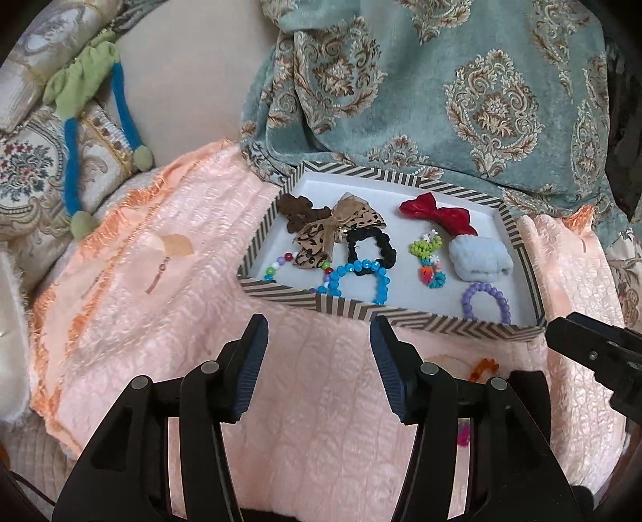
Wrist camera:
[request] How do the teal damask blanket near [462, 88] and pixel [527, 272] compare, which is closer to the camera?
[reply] pixel [527, 272]
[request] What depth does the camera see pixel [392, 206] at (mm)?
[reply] 337
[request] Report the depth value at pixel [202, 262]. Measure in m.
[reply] 0.255
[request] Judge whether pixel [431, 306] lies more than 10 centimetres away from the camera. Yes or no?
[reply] Yes.
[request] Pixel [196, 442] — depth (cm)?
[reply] 4.4
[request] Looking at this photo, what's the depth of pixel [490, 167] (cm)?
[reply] 34.4
